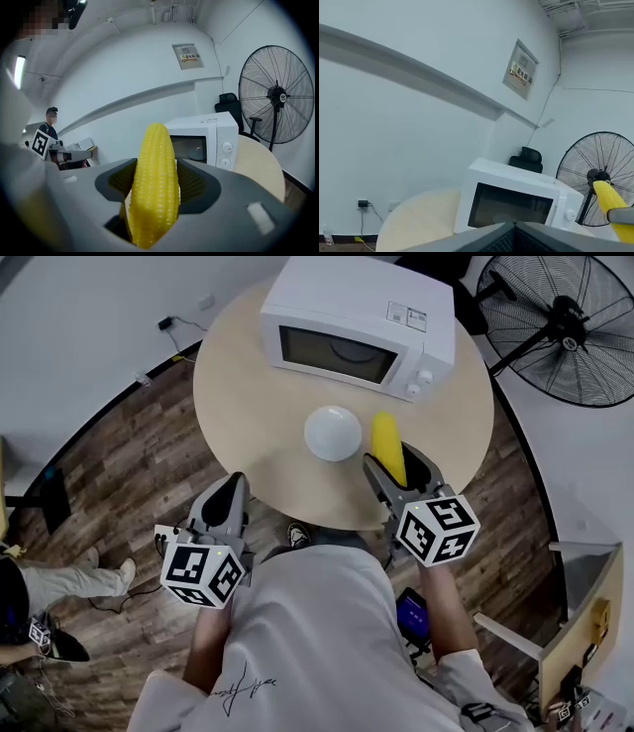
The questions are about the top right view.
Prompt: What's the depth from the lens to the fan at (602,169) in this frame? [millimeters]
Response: It's roughly 799 millimeters from the lens.

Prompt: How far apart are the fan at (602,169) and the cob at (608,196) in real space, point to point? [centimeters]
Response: ~100.9 centimeters

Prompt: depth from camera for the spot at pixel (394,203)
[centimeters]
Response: 104.2 centimeters from the camera.

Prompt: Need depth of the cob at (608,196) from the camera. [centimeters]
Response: Close to 15.6 centimeters.

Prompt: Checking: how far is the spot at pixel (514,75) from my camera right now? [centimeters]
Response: About 149.2 centimeters.

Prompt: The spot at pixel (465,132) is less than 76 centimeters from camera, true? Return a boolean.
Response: false

